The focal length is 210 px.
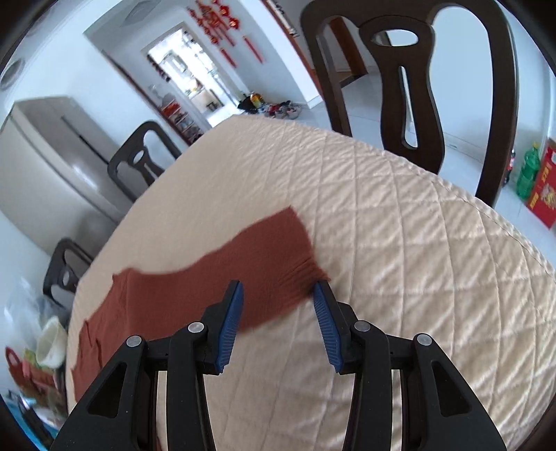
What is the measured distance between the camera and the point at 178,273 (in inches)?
8.07

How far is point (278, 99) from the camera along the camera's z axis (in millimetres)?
2722

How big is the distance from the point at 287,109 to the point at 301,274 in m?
2.668

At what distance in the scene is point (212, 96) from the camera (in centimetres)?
369.7

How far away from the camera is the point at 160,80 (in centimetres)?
237.3

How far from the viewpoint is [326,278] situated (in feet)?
0.430

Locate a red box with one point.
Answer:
(542, 187)

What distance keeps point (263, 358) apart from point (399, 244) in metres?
0.113

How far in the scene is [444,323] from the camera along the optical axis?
0.263ft

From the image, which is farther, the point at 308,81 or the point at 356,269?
the point at 308,81

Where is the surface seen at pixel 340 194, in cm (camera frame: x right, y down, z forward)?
(5.1, -3.1, 16.7)

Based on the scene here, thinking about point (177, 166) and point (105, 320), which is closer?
point (105, 320)

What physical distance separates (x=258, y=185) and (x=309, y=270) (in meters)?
0.130

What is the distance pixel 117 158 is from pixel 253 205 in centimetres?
111.1

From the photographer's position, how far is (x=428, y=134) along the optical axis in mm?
298

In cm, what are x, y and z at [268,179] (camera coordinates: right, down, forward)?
(-0.8, -5.7, 22.8)

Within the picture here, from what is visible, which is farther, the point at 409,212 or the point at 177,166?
the point at 177,166

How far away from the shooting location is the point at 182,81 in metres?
2.810
